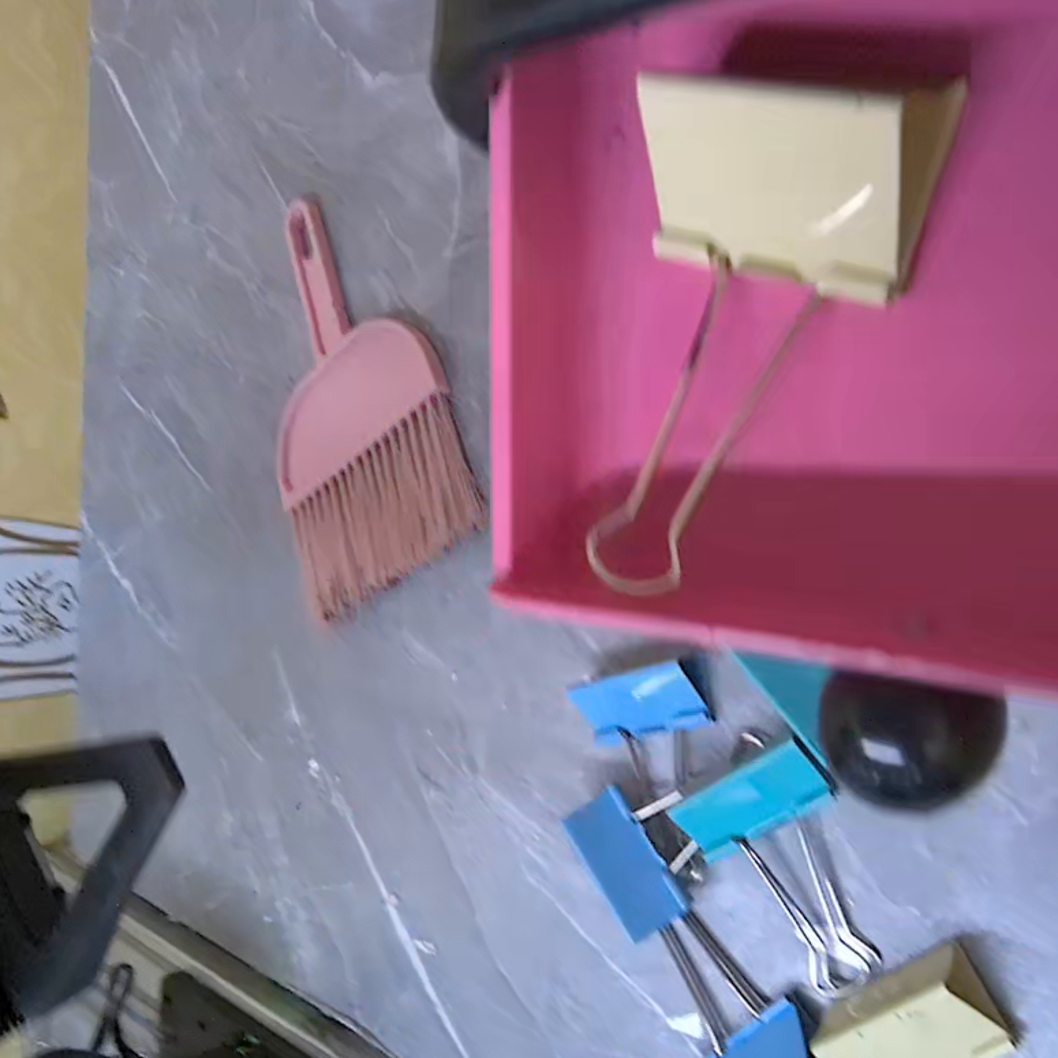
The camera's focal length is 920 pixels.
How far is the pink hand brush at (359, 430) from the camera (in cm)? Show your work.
Physical span ~ 20.0 cm
Edge pixels: (287, 207), (406, 576)
Span in the image = sqrt((406 - 287)**2 + (576 - 207)**2) = 388 px
Depth = focal length * physical span / span in the image = 920 * 20.0 / 388 = 47.4 cm
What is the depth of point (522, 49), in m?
0.160
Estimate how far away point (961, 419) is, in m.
0.164
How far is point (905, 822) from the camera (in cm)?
29.8
